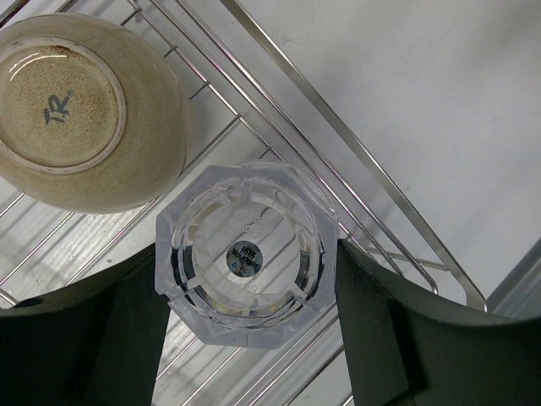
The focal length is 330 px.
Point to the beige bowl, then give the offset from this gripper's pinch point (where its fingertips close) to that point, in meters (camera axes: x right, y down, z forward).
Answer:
[85, 111], offset (-0.079, -0.061, 0.002)

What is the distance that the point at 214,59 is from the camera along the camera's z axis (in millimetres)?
240

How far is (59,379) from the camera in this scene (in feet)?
0.22

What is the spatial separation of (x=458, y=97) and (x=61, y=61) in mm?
287

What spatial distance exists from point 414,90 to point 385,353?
0.25m

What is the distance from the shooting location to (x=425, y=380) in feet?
0.21

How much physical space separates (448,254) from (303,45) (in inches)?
7.11

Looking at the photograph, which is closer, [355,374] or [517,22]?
[355,374]

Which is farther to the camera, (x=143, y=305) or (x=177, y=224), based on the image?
(x=177, y=224)

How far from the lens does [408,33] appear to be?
263 mm

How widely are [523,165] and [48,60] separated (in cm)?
36.3

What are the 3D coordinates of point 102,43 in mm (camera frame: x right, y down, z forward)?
(-79, -76, 155)

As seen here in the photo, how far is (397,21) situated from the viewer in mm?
260

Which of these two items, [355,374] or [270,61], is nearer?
[355,374]

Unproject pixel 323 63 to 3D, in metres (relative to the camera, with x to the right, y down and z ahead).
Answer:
(0.042, -0.110, 0.255)

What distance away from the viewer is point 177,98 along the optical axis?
0.633ft

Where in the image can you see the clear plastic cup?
(246,255)

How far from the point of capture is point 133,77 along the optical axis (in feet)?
0.53

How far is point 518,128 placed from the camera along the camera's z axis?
29.1 cm
